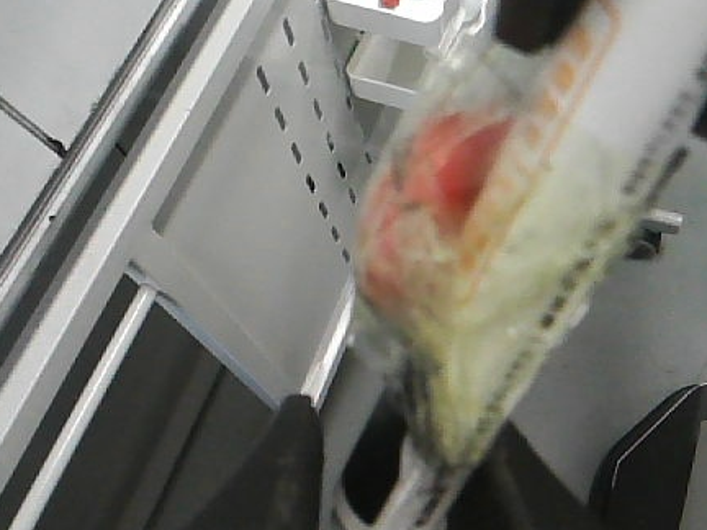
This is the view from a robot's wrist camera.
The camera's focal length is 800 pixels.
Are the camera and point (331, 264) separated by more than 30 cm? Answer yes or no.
Yes.
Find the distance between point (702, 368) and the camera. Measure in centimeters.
106.4 cm.
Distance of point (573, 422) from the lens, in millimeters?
1069 mm.
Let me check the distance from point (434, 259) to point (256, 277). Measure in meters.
0.484 m.
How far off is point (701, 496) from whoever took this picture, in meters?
0.790 m.
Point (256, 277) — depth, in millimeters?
560 mm.
